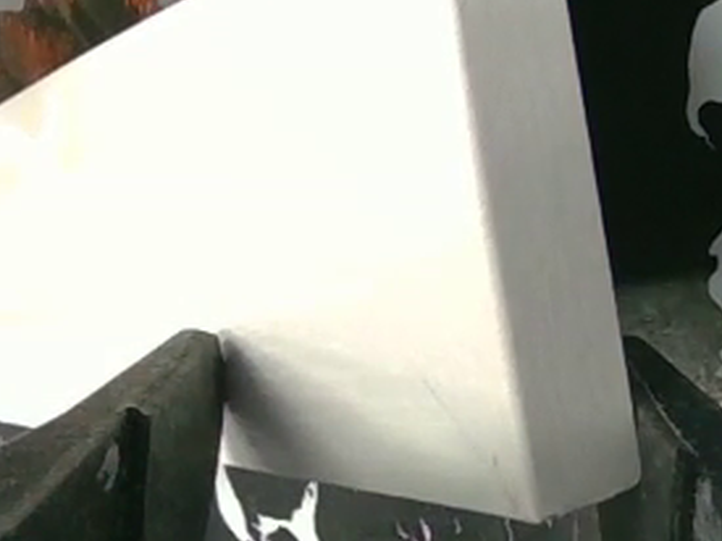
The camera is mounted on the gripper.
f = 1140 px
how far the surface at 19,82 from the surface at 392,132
14.2 centimeters
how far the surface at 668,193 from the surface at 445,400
6.0 centimeters
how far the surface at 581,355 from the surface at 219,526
16.7 centimeters
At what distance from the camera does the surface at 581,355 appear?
11.9 centimeters
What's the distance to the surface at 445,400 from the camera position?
12.3 centimeters
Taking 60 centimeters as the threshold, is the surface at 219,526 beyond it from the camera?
no
